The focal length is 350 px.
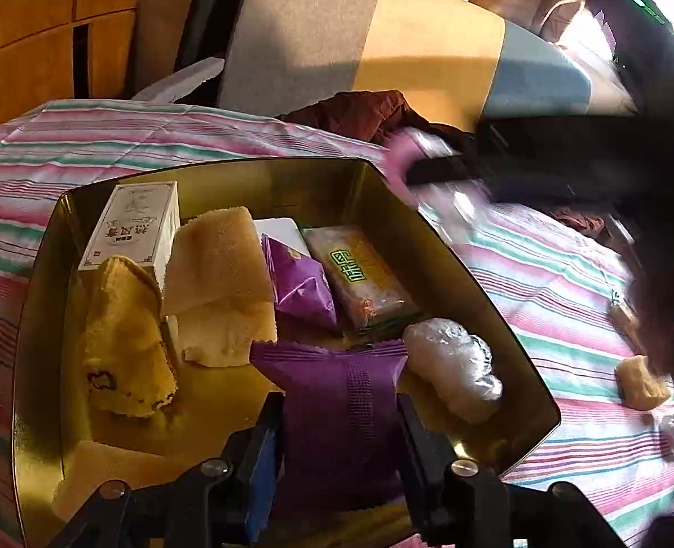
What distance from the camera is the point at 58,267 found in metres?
0.185

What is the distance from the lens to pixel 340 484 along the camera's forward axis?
9.3 centimetres

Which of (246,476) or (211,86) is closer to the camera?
(246,476)

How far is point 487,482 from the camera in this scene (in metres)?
0.065

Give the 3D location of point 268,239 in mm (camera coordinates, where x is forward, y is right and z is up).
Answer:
(221, -44, 23)

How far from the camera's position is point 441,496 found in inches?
2.62

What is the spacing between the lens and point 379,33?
2.552ft

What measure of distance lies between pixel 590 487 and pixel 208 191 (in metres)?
0.387

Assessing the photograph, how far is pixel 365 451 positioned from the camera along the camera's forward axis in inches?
3.80

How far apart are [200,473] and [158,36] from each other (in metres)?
1.431

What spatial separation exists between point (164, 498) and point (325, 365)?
66 millimetres

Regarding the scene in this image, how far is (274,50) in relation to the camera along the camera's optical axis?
0.815 meters

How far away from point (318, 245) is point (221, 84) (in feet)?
2.857

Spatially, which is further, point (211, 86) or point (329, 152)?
point (211, 86)

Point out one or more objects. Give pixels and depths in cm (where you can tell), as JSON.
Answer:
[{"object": "purple snack packet", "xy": [340, 412], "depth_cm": 10.2}, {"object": "yellow cloth", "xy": [126, 338], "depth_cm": 13.8}, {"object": "gold tray", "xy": [487, 310], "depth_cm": 20.8}, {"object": "crumpled clear wrapper", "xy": [453, 367]}]

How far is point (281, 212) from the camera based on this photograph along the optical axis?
1.002ft

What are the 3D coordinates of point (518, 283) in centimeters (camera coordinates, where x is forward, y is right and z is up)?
(32.9, 18.9, -0.6)

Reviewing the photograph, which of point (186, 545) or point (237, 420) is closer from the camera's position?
point (186, 545)
